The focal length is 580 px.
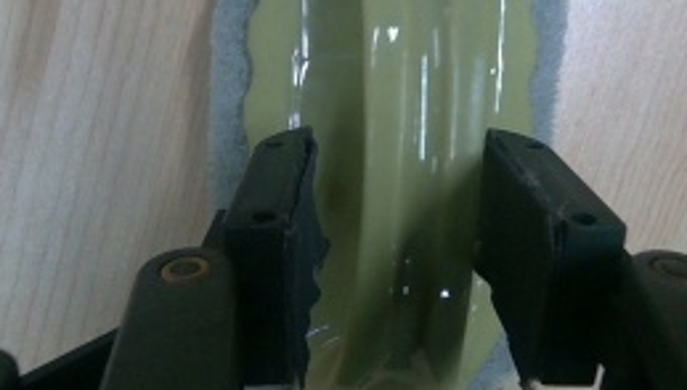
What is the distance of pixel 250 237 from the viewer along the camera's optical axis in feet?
0.246

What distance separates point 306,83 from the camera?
10.3 cm

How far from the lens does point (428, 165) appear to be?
0.095 meters

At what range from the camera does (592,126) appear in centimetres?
15.4

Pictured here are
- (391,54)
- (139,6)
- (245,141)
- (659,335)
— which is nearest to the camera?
(659,335)

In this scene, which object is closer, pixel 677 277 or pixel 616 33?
pixel 677 277

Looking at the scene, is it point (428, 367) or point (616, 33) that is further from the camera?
point (616, 33)

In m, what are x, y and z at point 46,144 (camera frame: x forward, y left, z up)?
(0.145, 0.075, 0.013)

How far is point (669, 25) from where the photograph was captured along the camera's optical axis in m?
0.150

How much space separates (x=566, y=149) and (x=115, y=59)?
120 mm

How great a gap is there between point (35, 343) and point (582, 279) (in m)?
0.141

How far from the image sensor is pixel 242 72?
4.22 inches

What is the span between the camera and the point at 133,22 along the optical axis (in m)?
0.140

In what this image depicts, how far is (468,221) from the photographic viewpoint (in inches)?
3.85

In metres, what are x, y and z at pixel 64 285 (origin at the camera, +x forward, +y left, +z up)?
(0.152, 0.073, -0.023)

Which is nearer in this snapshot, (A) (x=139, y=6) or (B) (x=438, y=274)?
(B) (x=438, y=274)

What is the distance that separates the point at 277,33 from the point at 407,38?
24mm

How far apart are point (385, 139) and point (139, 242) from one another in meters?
0.086

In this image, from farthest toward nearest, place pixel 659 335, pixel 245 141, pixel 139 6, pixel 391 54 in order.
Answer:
pixel 139 6 → pixel 245 141 → pixel 391 54 → pixel 659 335

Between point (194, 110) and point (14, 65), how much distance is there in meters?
0.045

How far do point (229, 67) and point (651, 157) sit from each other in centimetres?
11.7

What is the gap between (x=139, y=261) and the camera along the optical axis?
152 millimetres

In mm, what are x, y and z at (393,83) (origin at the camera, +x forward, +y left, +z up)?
(92, -8, 18)
